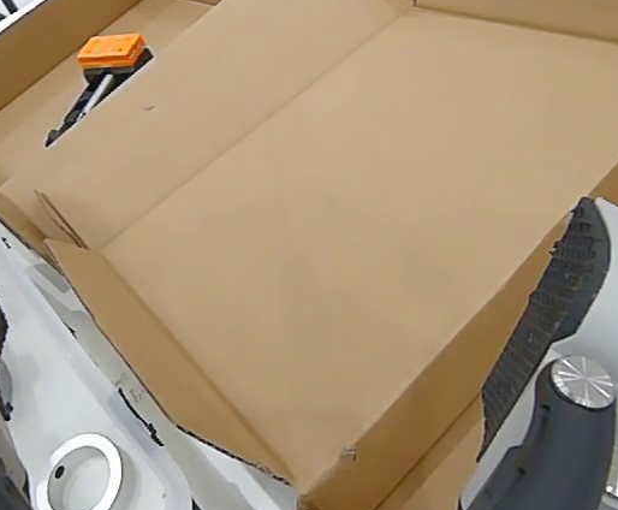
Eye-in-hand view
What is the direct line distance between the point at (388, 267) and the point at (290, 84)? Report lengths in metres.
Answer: 0.191 metres
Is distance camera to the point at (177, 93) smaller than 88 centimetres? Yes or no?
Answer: yes
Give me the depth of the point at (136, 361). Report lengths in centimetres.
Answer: 23.9 centimetres
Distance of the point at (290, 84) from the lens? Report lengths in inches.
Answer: 16.4 inches
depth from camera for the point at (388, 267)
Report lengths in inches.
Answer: 11.3 inches
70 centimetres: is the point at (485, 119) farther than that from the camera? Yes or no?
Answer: no
